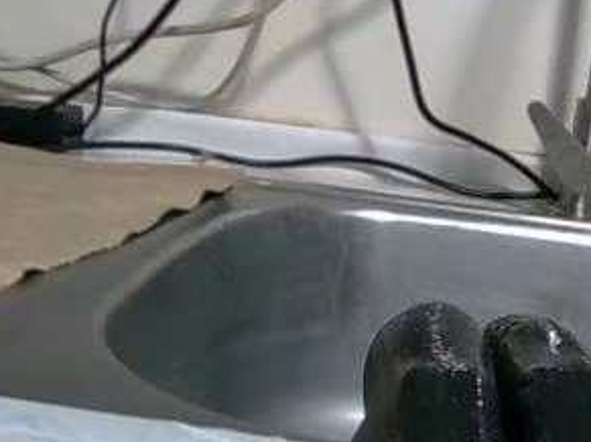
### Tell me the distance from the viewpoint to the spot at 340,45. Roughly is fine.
roughly 26 inches

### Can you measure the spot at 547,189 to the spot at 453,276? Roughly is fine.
roughly 5 inches

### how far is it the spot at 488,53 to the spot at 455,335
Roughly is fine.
roughly 23 inches

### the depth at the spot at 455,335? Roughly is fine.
roughly 3 inches

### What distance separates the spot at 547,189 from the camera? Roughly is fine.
roughly 25 inches

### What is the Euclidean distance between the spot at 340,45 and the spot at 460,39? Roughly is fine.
roughly 4 inches

